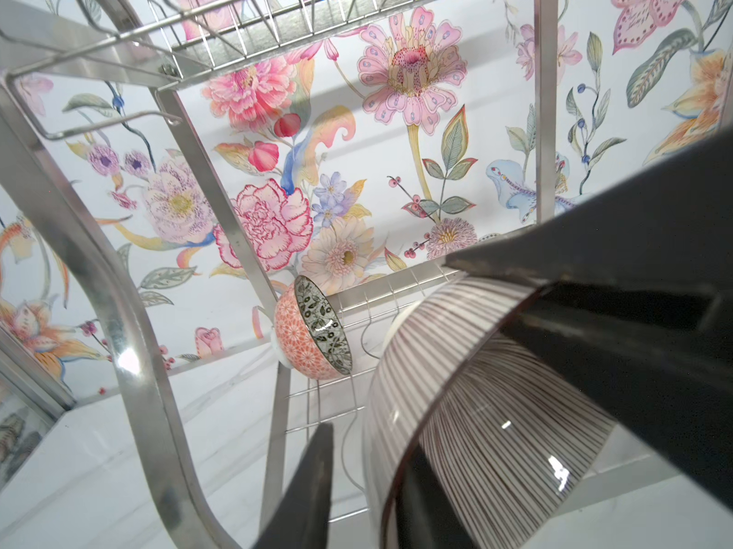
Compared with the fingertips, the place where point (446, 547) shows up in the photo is lower.
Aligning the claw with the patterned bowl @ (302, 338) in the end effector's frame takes 6 centimetres to the left and 10 centimetres down.
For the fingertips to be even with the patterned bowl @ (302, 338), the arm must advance 17 centimetres.
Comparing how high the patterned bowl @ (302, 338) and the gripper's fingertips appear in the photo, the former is higher.
